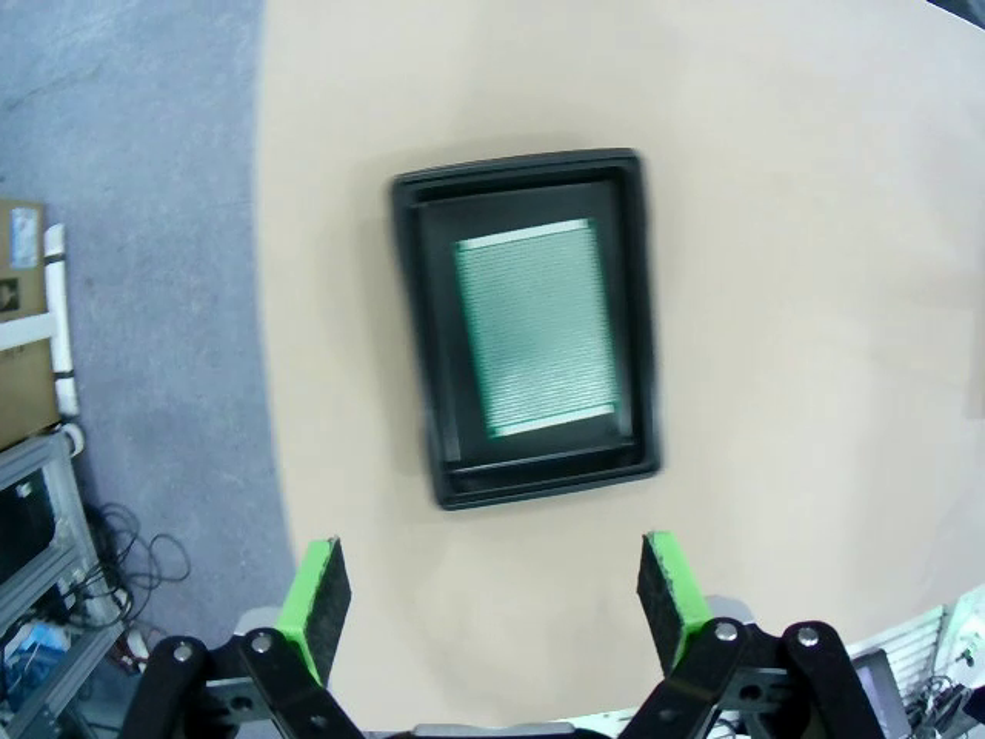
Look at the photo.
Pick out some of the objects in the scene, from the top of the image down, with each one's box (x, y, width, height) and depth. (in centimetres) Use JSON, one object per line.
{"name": "black plastic tray", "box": [392, 149, 268, 361], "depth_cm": 30.7}
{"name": "cardboard box", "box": [0, 199, 58, 251], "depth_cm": 103.0}
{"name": "green ridged rectangular sheet", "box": [456, 219, 163, 218], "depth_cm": 32.7}
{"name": "white pipe", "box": [45, 225, 33, 192], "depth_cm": 115.4}
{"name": "metal frame", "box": [0, 433, 123, 306], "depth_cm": 107.3}
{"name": "black cable", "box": [65, 503, 126, 127], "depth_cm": 129.1}

